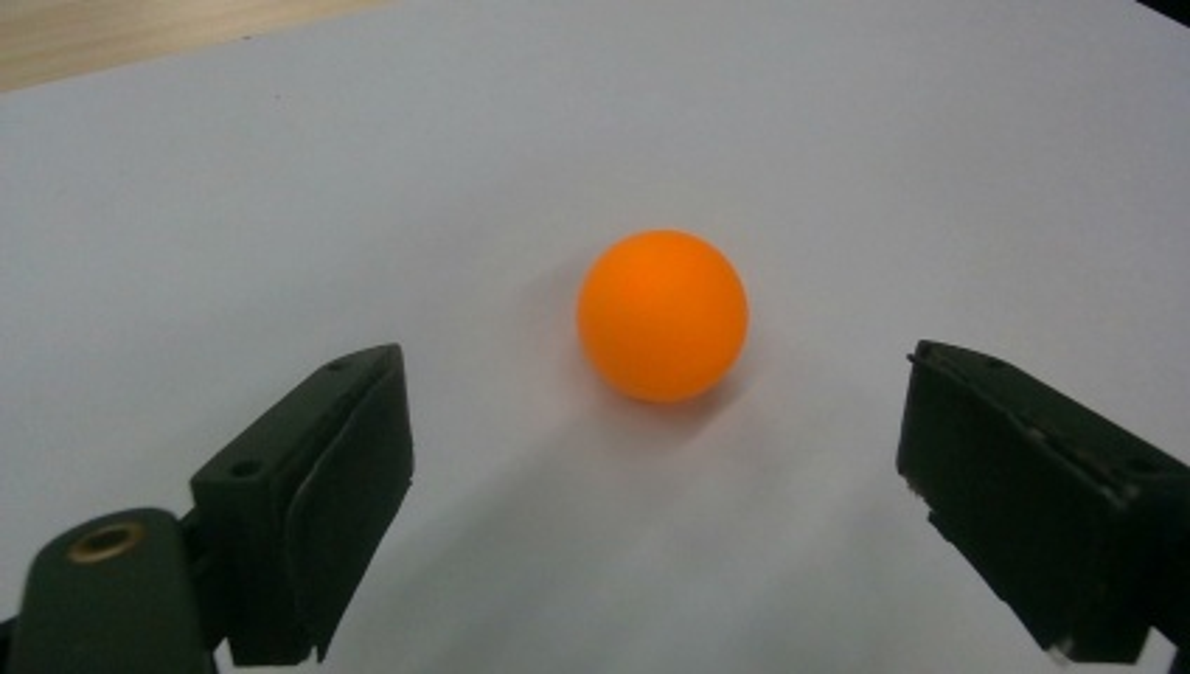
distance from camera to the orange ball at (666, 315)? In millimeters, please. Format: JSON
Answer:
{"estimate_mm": 129}
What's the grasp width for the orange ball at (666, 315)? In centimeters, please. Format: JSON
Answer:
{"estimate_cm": 3.8}
